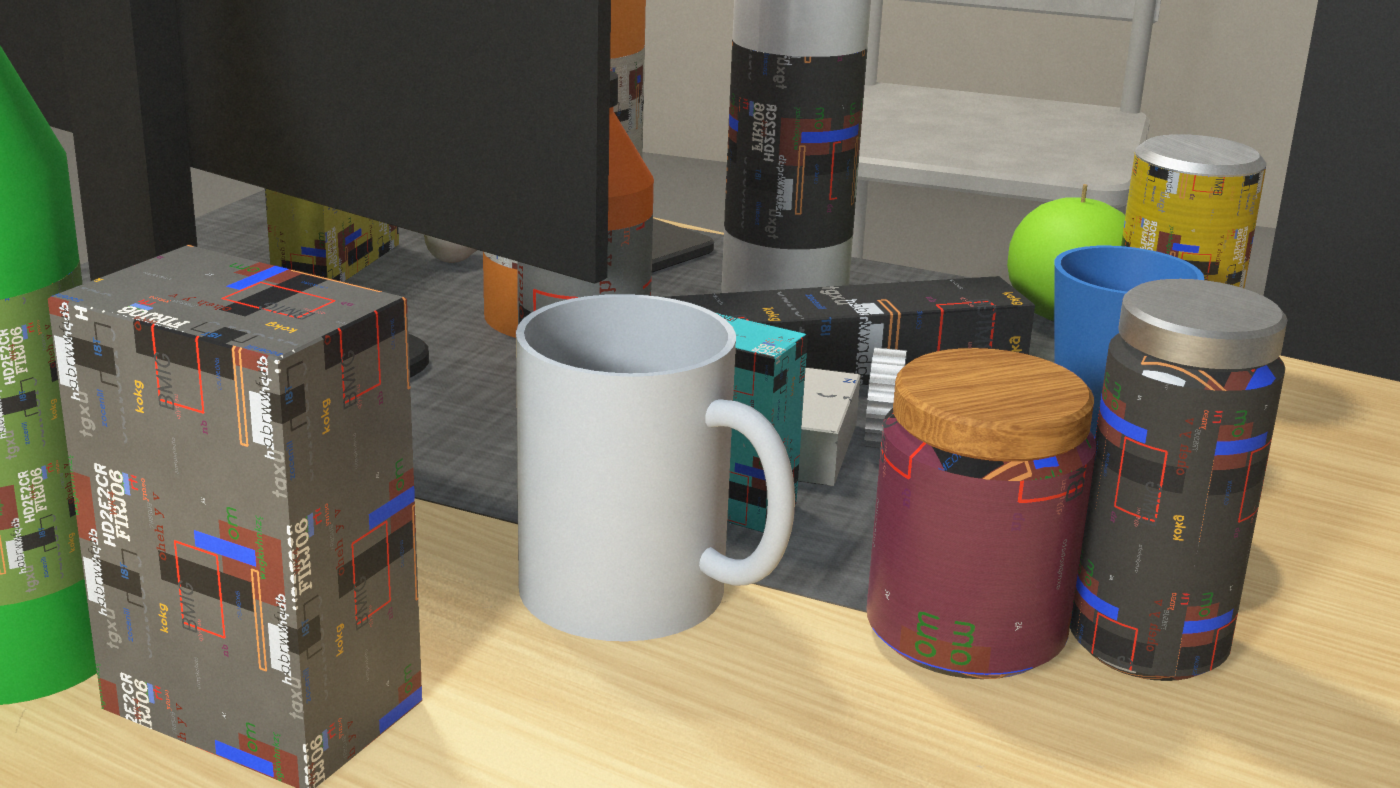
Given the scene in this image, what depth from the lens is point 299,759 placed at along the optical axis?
54.2 centimetres

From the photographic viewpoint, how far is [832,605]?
667 mm

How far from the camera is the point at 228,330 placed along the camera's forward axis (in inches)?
19.72

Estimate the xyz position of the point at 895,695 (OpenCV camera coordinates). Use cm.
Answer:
(7.2, 11.1, 61.1)

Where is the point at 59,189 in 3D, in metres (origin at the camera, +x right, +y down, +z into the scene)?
(-0.210, -0.067, 0.544)

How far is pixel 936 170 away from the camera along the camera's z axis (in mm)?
2057

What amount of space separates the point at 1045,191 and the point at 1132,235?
1.19m

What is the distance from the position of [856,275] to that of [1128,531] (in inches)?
17.48

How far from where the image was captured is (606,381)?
0.59 meters

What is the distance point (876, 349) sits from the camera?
0.79 m

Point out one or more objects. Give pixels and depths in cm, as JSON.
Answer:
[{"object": "mug", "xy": [634, 467], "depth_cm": 60.6}, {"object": "box", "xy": [245, 505], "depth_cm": 51.1}]

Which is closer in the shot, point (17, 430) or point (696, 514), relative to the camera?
point (17, 430)

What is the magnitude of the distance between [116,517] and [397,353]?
10.8cm

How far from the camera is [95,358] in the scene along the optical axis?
1.708ft

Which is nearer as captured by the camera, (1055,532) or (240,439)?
(240,439)

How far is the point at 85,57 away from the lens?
2.581 feet

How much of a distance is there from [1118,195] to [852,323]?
125.2 centimetres

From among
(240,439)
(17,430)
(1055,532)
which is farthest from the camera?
(1055,532)
